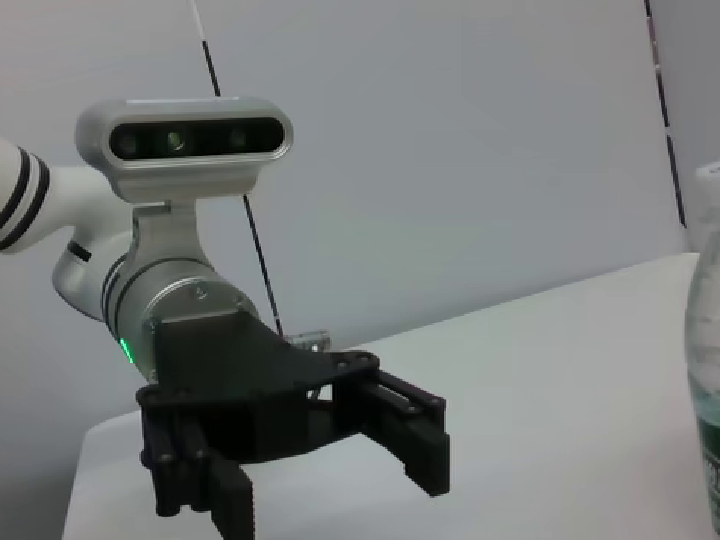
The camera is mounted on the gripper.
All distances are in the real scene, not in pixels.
Can you estimate how far the spot at pixel (167, 445) is from the spot at pixel (44, 207)? A rough figure will do.
=> It comes to 0.22m.
Tell me if the spot at pixel (238, 116) is nearer to the camera than 0.6m. Answer yes or no.
=> yes
farther from camera: the spot at pixel (688, 214) or the spot at pixel (167, 445)?
=> The spot at pixel (688, 214), by depth.
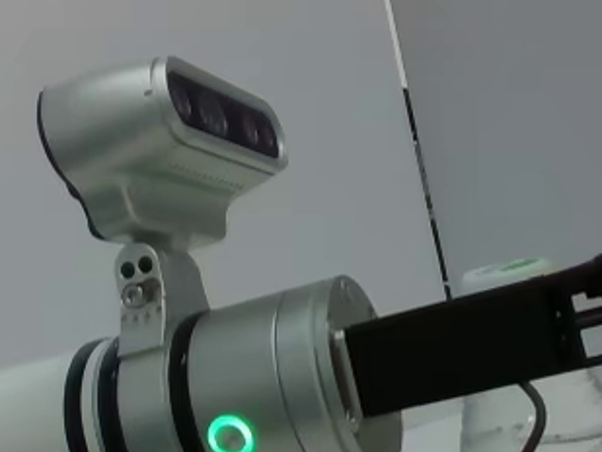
Can you estimate how far the spot at pixel (43, 65) is from the spot at pixel (0, 125)? A rough figure will do.
=> It comes to 0.05m.
Tell me if the spot at pixel (579, 256) is nearer to the camera than 1m. Answer yes or no.
=> yes
farther from camera: the spot at pixel (495, 281) or the spot at pixel (43, 65)?
=> The spot at pixel (43, 65), by depth.
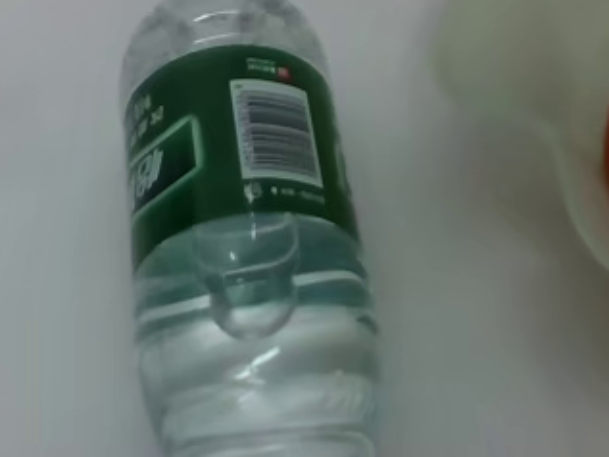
Can you estimate how far the spot at pixel (62, 66) is from the spot at pixel (546, 444)? A rough figure will do.
=> It comes to 0.20m.
Tell me if the spot at pixel (316, 352) is nearer to the camera than 0.1m. Answer yes or no.
=> no
farther from camera: the spot at pixel (85, 392) or the spot at pixel (62, 66)?
=> The spot at pixel (62, 66), by depth.
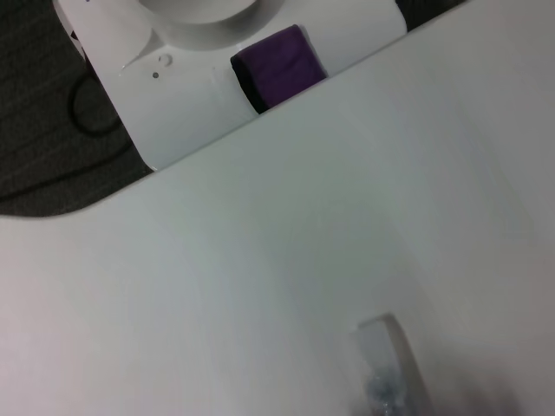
Can you estimate how far the spot at pixel (519, 260) is from the spot at pixel (251, 256)? A rough figure will do.
=> It comes to 0.10m.
Tell me if the spot at pixel (410, 57) is nearer to the camera than 0.4m. Answer yes or no.
=> yes
